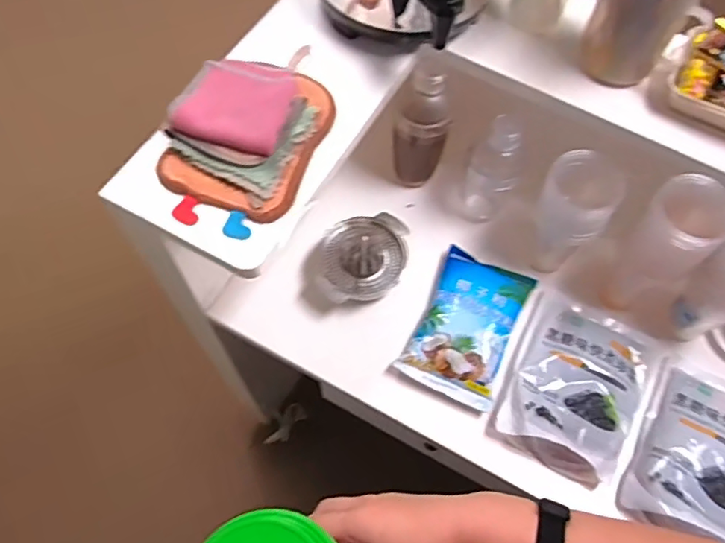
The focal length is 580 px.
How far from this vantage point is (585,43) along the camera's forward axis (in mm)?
759

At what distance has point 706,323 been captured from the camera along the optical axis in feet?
2.596

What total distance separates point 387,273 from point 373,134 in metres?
0.232

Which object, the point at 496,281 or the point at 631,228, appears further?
the point at 496,281

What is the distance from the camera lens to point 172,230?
0.636m

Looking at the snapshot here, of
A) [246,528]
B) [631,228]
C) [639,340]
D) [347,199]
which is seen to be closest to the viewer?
[246,528]

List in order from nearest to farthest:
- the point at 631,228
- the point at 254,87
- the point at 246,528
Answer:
the point at 246,528
the point at 254,87
the point at 631,228

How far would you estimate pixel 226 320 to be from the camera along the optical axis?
0.864m

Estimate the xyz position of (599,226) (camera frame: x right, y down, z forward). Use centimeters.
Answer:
(32.3, -6.1, 78.5)

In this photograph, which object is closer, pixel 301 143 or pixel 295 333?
pixel 301 143

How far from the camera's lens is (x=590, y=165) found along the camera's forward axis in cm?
75.7

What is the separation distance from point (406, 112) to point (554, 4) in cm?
23.7

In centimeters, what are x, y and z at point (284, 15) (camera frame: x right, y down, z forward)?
(-10.3, -34.1, 80.3)

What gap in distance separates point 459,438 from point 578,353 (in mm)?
209

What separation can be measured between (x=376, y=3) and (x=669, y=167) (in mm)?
411

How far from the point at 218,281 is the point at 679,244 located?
62.1 centimetres

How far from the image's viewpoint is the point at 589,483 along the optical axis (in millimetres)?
768

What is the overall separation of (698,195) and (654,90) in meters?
0.156

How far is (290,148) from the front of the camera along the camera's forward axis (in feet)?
2.234

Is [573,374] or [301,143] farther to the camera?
[573,374]

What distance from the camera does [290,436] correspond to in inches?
60.11

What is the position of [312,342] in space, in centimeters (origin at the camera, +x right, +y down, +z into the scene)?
(-7.3, 10.6, 86.4)

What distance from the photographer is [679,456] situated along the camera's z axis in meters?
0.736
